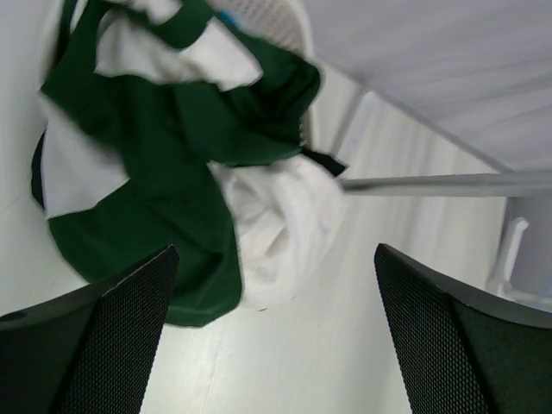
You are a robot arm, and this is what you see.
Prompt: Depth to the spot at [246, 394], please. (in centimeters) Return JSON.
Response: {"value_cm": 47.4}

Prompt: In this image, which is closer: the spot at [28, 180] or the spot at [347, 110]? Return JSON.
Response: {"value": "spot at [28, 180]"}

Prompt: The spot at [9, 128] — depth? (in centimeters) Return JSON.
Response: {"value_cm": 34.3}

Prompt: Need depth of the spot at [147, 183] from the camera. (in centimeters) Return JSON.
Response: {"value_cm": 26.3}

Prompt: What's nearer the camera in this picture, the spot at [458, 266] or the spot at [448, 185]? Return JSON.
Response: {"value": "spot at [448, 185]"}

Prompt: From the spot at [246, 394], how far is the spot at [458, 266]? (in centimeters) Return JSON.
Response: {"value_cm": 50.1}

